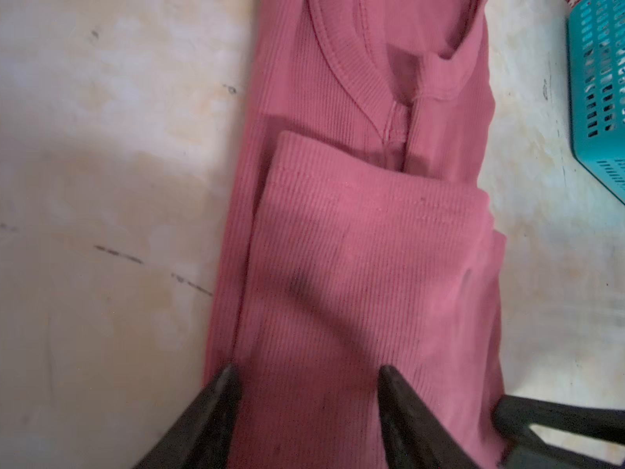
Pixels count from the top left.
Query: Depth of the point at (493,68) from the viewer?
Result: About 22.9 centimeters
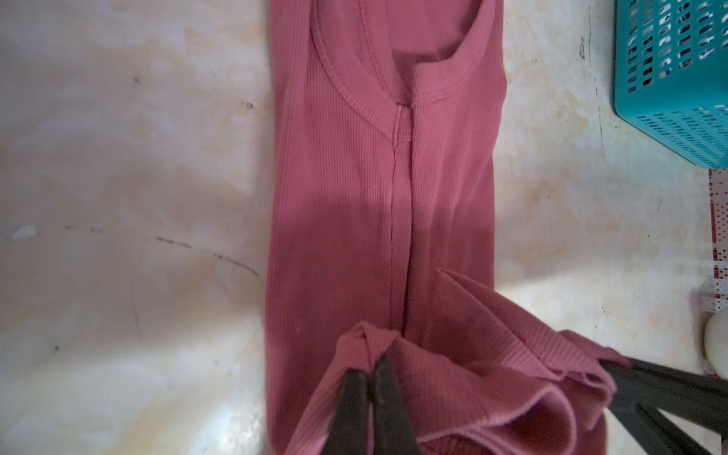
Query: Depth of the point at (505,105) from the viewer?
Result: About 21.5 centimeters
